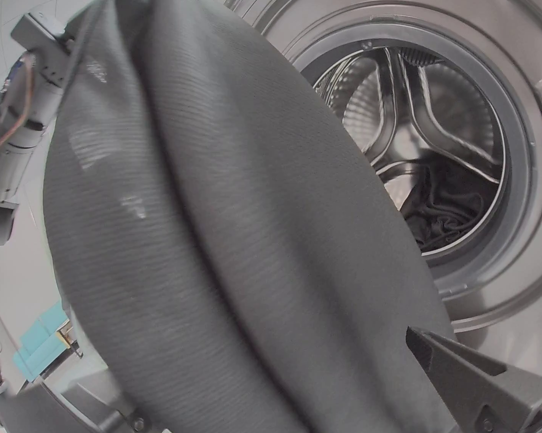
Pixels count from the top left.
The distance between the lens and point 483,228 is 14.9 centimeters.
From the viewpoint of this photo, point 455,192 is 20.8 centimeters away.
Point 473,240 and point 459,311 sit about 9.4 centimeters from each other.
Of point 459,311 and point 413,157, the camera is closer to point 459,311.
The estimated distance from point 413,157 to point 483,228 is 26.7 centimeters.
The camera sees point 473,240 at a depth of 15.6 centimeters.
